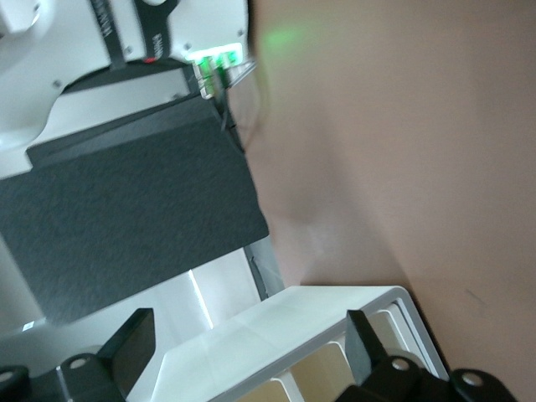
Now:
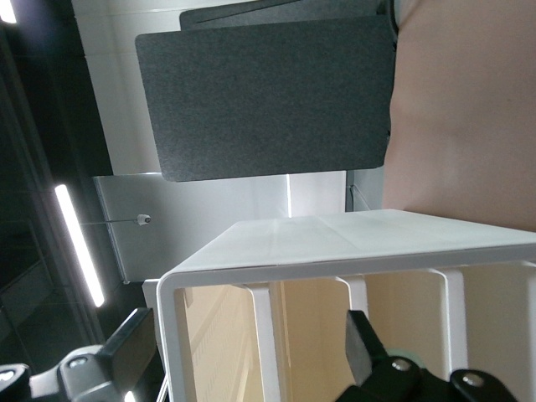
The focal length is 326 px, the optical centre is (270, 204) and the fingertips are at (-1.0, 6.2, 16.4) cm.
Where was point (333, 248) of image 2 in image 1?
[260, 355]
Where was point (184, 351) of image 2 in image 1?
out of view
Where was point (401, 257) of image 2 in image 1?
[306, 345]
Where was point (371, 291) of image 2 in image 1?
[298, 375]
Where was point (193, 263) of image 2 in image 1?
out of view
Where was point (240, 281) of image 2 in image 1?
out of view
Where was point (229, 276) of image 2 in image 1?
out of view
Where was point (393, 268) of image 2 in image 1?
[304, 355]
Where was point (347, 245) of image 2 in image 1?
[269, 347]
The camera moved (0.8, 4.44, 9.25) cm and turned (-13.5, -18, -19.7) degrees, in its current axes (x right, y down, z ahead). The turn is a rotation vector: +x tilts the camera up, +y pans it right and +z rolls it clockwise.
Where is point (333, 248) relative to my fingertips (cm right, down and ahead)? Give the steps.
In image 1: (260, 355)
Lens distortion: small
With the camera's turn undone = (260, 355) rotated by (13.5, 18, 19.7) degrees = (324, 278)
Parallax in y = 278 − 248 = 30 px
Pixels from centre = 278 − 204 = 74 px
Depth = (focal length × move down − pixels from centre × move ahead) ÷ parallax = (326 × 4.44 − 74 × 9.25) ÷ 30 = (1447.44 − 684.5) ÷ 30 = 762.94 ÷ 30 = 25.4 cm
Right of the camera = (x − centre x) × depth ÷ focal length = (333 − 270) × 25.4 ÷ 326 = 4.9 cm
Down from the camera = (y − centre y) × depth ÷ focal length = (248 − 204) × 25.4 ÷ 326 = 3.4 cm
Offset = (right, down, depth) − fingertips = (4.9, 3.4, 25.4) − (-1.0, 6.2, 16.4) = (5.9, -2.8, 9.0) cm
Between the fingers? no
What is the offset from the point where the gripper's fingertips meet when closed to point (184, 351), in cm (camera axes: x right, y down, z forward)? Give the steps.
In image 1: out of view, so can't triangulate
Depth by eye ≈ 22.9 cm
Right of the camera = (x − centre x) × depth ÷ focal length = (184 − 270) × 22.9 ÷ 326 = -6.0 cm
Down from the camera = (y − centre y) × depth ÷ focal length = (351 − 204) × 22.9 ÷ 326 = 10.3 cm
Offset = (right, down, depth) − fingertips = (-6.0, 10.3, 22.9) − (-1.0, 6.2, 16.4) = (-5.0, 4.1, 6.5) cm
Between the fingers? no
